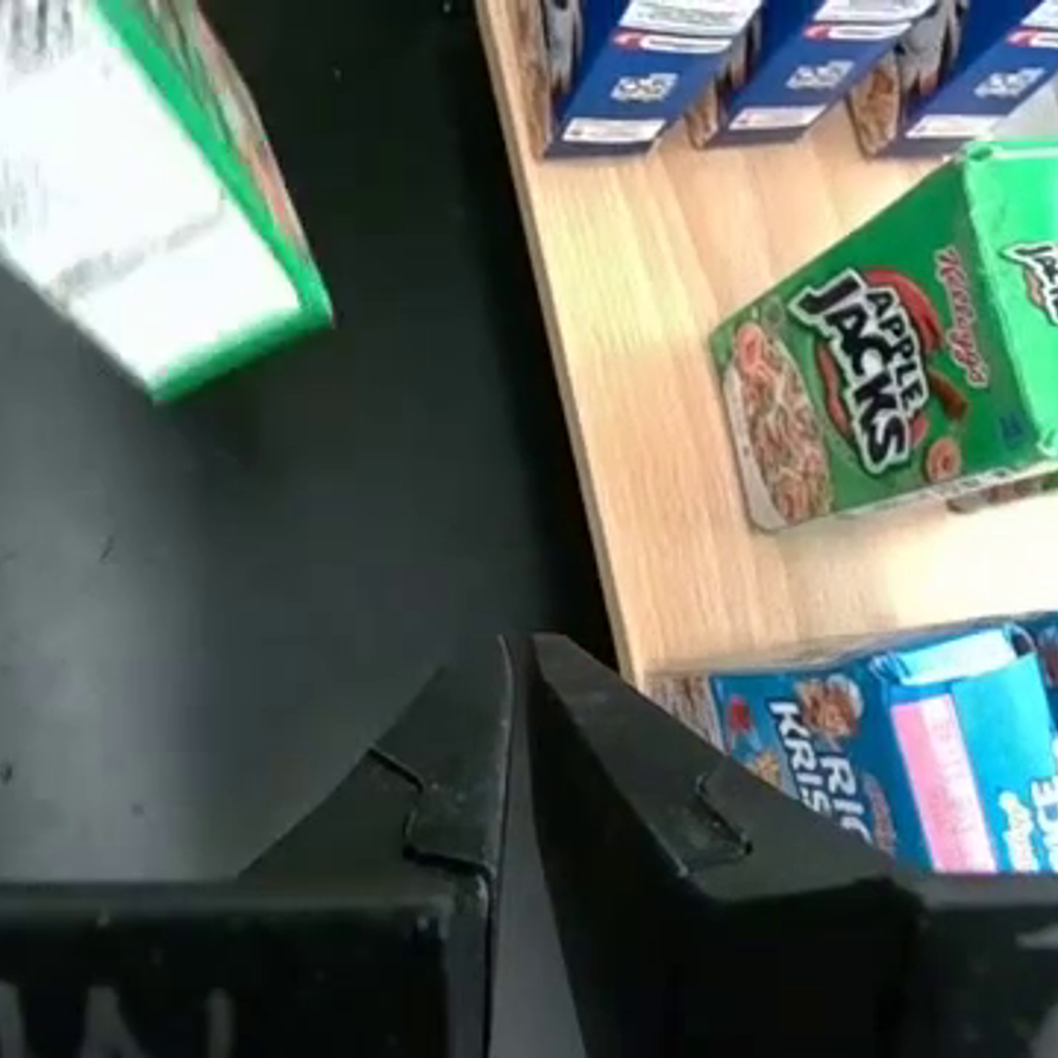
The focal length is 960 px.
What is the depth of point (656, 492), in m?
0.323
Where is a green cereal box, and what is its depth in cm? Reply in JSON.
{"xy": [936, 368], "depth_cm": 23.8}
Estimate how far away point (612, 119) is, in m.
0.309
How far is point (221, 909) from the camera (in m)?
0.035
